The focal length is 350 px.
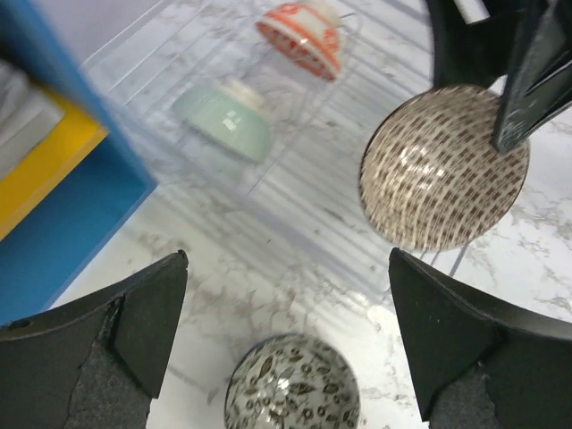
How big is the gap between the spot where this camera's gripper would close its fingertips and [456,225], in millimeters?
157

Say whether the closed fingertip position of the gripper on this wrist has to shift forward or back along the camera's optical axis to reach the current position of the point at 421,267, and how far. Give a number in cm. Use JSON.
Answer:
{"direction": "back", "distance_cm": 2.9}

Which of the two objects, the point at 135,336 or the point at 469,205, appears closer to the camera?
the point at 135,336

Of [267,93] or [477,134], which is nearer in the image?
[477,134]

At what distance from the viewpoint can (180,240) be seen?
406 millimetres

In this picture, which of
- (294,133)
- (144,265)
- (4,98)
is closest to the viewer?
(4,98)

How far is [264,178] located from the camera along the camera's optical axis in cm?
44.1

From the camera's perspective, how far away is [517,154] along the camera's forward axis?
0.767ft

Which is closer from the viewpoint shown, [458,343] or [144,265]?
[458,343]

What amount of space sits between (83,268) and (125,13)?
1.162 ft

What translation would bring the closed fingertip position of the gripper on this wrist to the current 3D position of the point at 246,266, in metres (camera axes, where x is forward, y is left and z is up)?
(0.254, 0.050, -0.040)

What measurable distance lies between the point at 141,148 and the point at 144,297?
37.8cm

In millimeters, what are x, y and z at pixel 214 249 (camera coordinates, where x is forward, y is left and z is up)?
(406, 89, -39)

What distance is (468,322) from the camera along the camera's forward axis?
82 millimetres

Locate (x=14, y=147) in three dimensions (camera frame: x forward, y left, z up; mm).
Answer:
(253, 202, 50)

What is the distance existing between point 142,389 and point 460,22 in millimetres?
308

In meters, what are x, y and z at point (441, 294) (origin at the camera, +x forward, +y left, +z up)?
(0.097, -0.042, -0.022)

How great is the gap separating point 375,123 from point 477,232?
27.3 cm

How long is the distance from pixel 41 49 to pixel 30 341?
0.231 meters

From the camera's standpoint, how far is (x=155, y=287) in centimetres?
11.6

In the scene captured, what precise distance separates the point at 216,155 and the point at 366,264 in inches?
9.06

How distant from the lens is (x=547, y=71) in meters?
0.208

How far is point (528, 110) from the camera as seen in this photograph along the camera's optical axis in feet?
0.708

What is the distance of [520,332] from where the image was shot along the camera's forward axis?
0.064 m

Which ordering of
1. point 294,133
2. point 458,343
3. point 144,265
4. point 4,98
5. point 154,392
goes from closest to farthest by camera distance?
point 458,343 → point 154,392 → point 4,98 → point 144,265 → point 294,133

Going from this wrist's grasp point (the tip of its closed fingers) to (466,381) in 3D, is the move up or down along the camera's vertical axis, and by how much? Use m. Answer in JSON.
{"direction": "down", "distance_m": 0.021}

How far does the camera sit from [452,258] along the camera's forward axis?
16.90 inches
